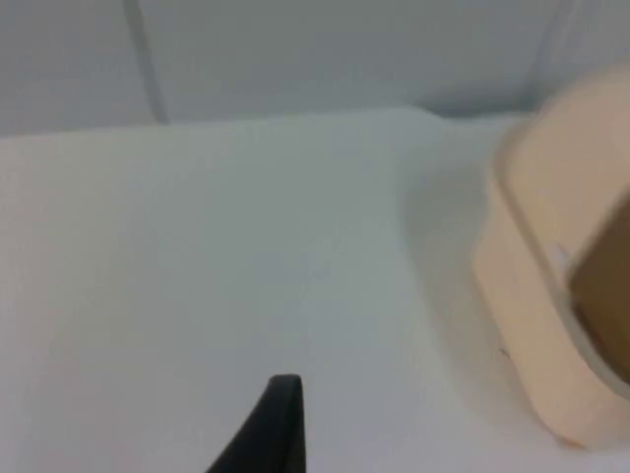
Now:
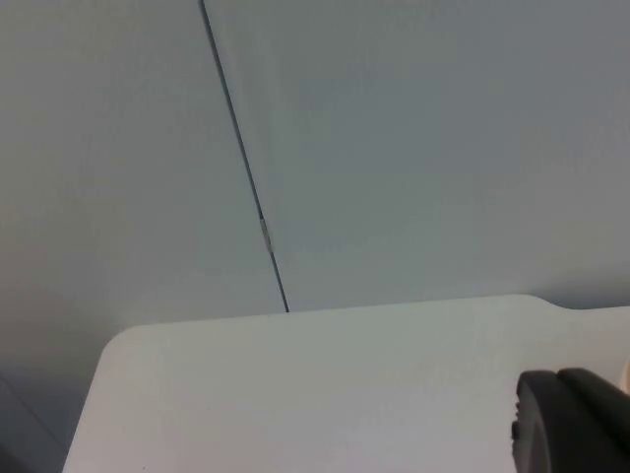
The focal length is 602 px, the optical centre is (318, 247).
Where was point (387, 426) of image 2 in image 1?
[243, 215]
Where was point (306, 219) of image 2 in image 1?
out of view
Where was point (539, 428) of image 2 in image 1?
on the gripper
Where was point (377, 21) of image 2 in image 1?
out of view
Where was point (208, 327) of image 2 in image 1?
[36, 127]
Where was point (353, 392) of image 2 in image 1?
[207, 185]
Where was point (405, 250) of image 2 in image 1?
[255, 26]
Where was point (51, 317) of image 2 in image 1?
out of view
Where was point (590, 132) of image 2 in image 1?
out of view
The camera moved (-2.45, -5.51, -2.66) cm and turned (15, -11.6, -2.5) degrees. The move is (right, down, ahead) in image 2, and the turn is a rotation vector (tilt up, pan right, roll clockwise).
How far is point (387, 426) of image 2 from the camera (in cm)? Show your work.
Same point in image 1: (243, 215)
Lens distortion: small
Corrected for the turn = (243, 215) rotated by (-15, 11.6, 2.5) degrees = (364, 374)
Disparity in y = 374 - 426 = -52 px
Pixels from centre = 374 - 247 = 127 px
Depth = (focal length * move down - pixels from centre * move ahead) / disparity = (602 * (-5.51) - 127 * (-2.66)) / (-52) = (-3317.02 - (-337.82)) / (-52) = -2979.2 / (-52) = 57.3 cm
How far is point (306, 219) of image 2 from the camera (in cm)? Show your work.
Same point in image 1: out of view, so can't triangulate
Depth by eye ~ 59.0 cm
